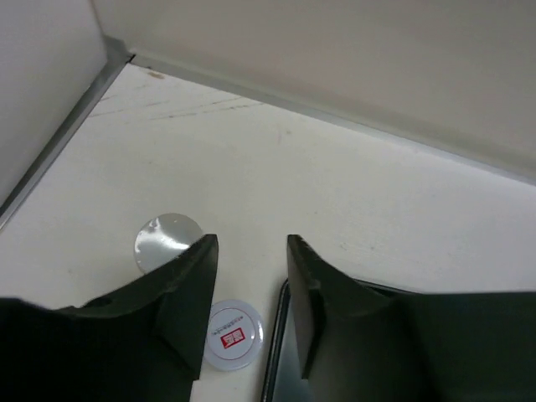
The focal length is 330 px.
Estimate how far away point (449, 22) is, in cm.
38.4
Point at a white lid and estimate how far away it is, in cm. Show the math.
Pixel: (235, 332)
Edge pixels: (230, 370), (240, 301)
Apparent size = √((240 - 230)² + (370 - 301)²) = 70 px
True size ≈ 5.9 cm
Depth = focal length · true size / apparent size = 330 · 5.9 / 70 = 27.8 cm
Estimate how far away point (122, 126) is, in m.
0.50
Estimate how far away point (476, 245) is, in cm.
46.9
